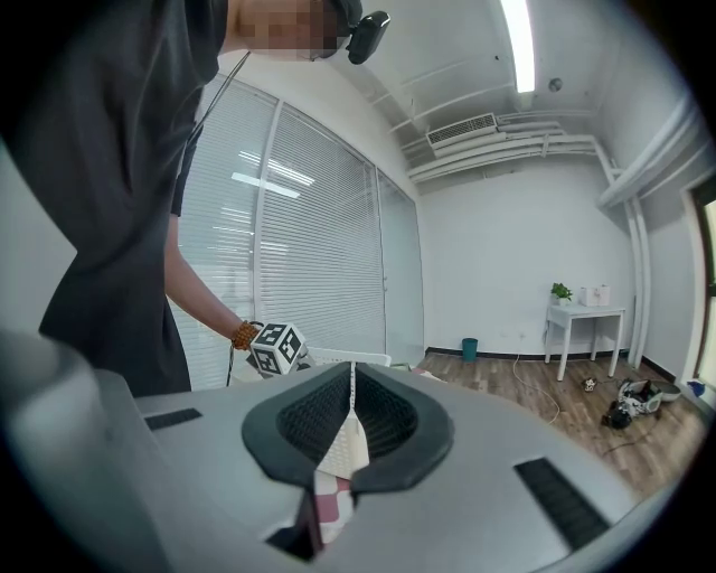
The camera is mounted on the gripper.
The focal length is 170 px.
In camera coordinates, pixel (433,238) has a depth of 252.7 centimetres.
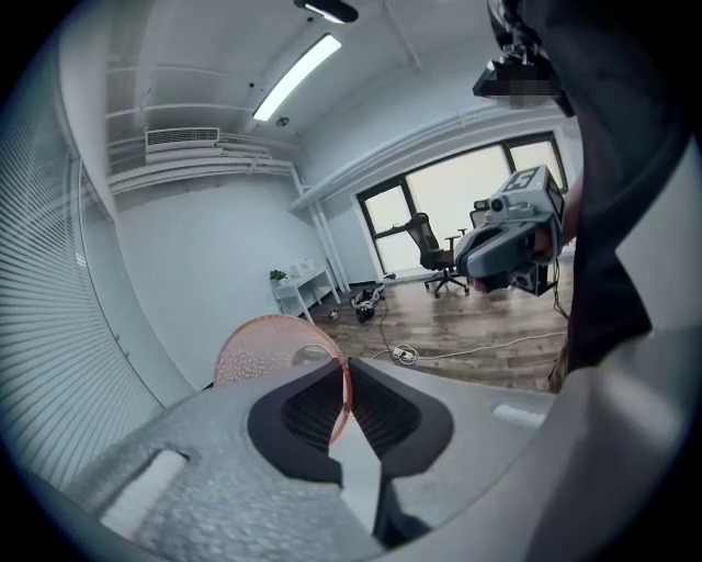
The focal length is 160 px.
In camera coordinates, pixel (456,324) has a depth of 150.8 centimetres.
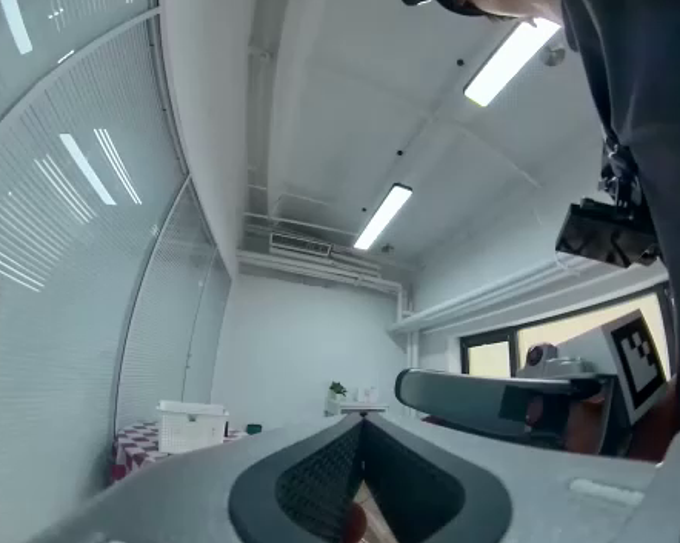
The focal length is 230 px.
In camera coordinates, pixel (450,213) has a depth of 307.1 centimetres.
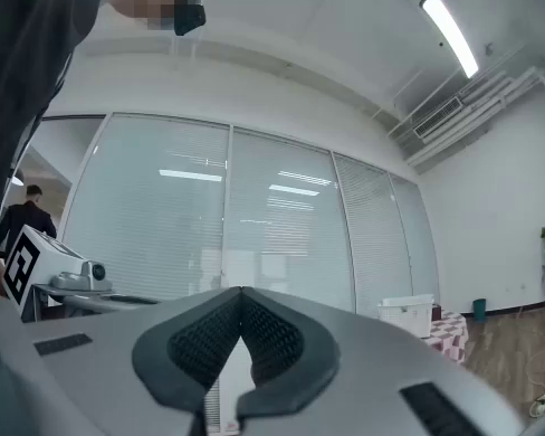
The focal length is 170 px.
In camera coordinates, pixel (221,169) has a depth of 124.2 centimetres.
